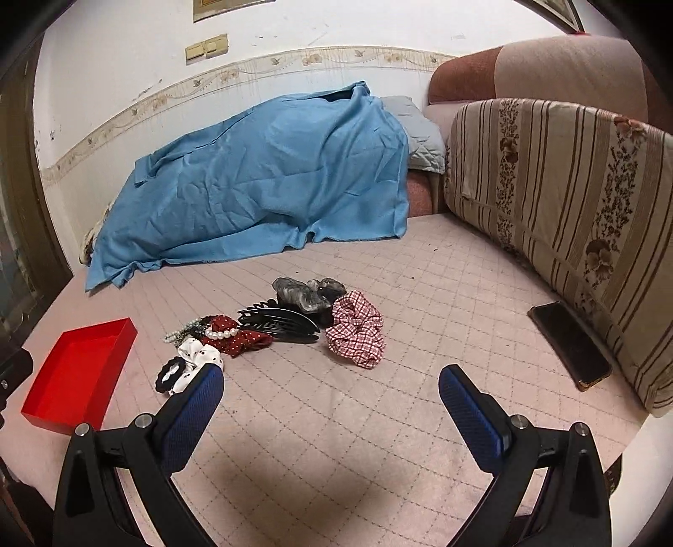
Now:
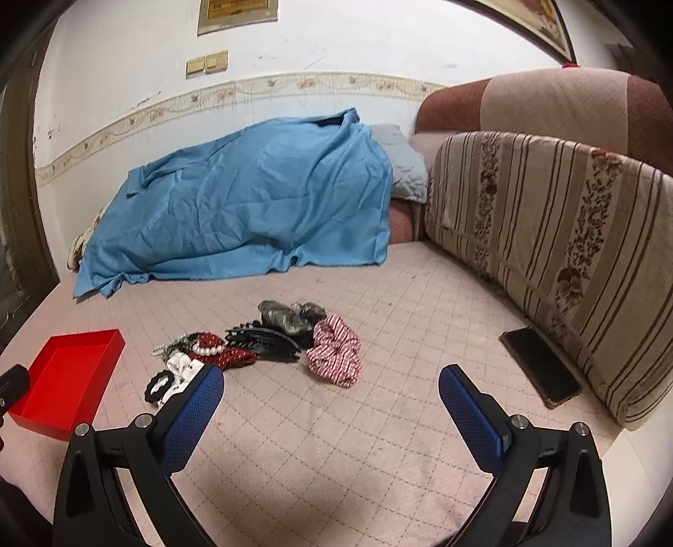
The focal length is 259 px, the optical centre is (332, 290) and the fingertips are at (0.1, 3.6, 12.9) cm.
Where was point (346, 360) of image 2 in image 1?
[369, 338]
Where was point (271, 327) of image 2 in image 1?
[287, 306]
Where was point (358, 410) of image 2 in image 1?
[382, 393]
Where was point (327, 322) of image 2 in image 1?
[347, 299]
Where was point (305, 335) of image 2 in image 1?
[324, 313]
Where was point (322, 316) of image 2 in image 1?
[341, 292]
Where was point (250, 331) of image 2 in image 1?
[265, 311]
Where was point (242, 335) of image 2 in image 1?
[256, 315]
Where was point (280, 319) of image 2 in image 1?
[296, 296]
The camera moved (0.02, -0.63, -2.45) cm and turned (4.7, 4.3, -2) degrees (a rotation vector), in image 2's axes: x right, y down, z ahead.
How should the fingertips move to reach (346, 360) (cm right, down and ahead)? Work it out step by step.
Same point in image 1: (369, 338)
Lens distortion: small
Without the rotation = (369, 338) rotated by (-4.7, -4.3, 2) degrees = (348, 361)
Parallax in x = 348 - 346 = 2 px, too small to triangulate
Depth by eye ≈ 30.2 cm
Right of the camera ≈ 1.7 cm
Down from the camera ≈ 8.3 cm
From the fingertips = (right, down, depth) - fingertips = (1.7, 8.3, 30.2) - (0.1, 3.6, 12.9) = (1.6, 4.7, 17.3) cm
Would the fingertips close on that exact spot? no
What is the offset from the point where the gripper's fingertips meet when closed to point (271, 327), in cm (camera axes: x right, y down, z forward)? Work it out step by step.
Same point in image 1: (287, 306)
Lens distortion: small
Without the rotation = (287, 306) rotated by (-4.7, -4.3, 2) degrees = (265, 326)
Parallax in x = 265 - 271 = -6 px, too small to triangulate
Depth by eye ≈ 34.6 cm
Right of the camera ≈ -8.3 cm
Down from the camera ≈ 5.1 cm
From the fingertips = (right, down, depth) - fingertips = (-8.3, 5.1, 34.6) - (0.1, 3.6, 12.9) = (-8.4, 1.5, 21.7) cm
Would the fingertips close on that exact spot? no
